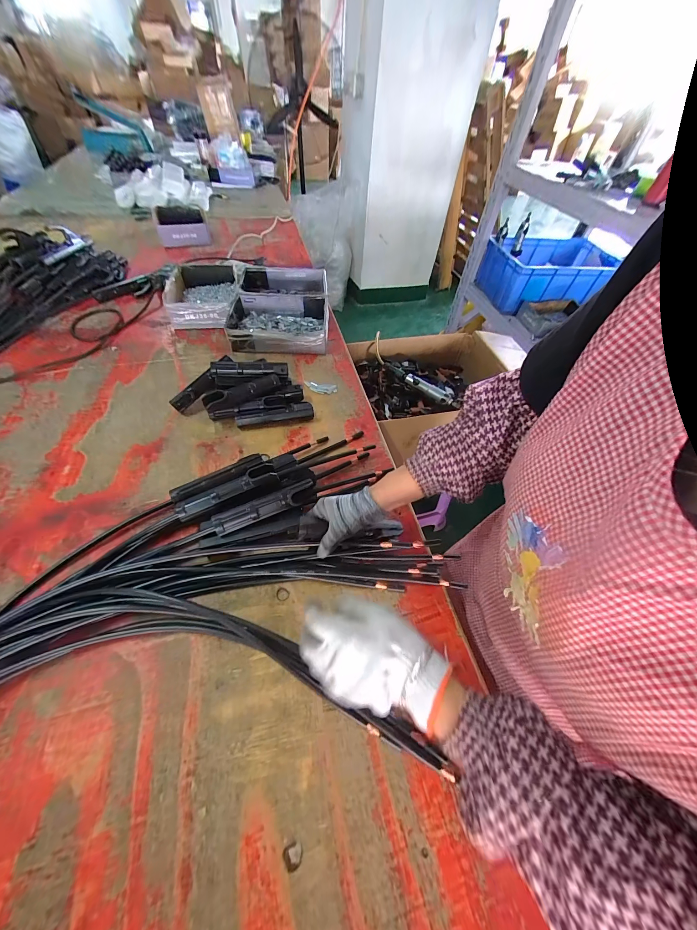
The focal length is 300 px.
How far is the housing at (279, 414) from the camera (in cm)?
61.6
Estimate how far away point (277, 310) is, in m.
0.823
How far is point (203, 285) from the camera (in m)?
0.831
